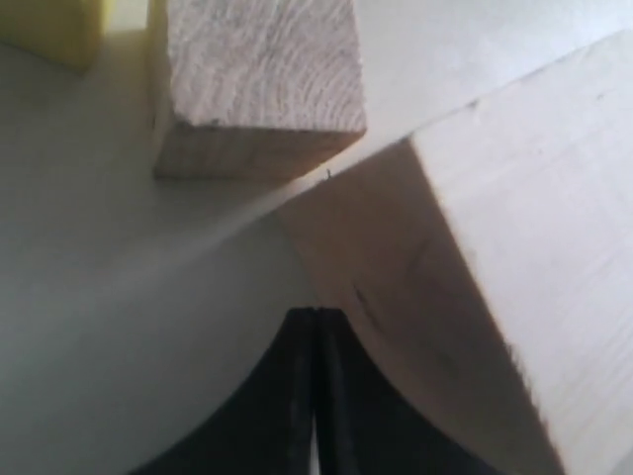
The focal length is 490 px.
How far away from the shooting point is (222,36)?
0.367 ft

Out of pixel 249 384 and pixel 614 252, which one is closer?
pixel 249 384

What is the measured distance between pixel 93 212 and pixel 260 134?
6.0cm

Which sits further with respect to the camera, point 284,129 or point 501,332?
point 284,129

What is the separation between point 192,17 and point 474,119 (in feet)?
0.216

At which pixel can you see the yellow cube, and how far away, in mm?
(54, 30), 126 mm

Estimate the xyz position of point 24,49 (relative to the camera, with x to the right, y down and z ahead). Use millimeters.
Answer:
(-83, -47, 141)

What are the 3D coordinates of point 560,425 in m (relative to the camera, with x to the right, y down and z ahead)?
(0.048, 0.041, 0.096)

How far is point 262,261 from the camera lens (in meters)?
0.160

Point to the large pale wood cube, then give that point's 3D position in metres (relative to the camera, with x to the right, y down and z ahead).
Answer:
(513,268), at (0.040, 0.011, 0.098)

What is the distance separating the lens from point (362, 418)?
0.072 meters

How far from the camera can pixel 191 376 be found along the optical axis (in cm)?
14.6

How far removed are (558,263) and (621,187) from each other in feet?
0.100

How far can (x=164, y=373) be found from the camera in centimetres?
14.3

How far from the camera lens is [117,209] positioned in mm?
145

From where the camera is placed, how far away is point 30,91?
140mm

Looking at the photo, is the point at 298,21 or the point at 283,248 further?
the point at 283,248

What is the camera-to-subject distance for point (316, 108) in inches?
4.69

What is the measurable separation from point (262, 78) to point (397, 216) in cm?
4.5

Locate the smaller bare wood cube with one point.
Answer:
(260,83)
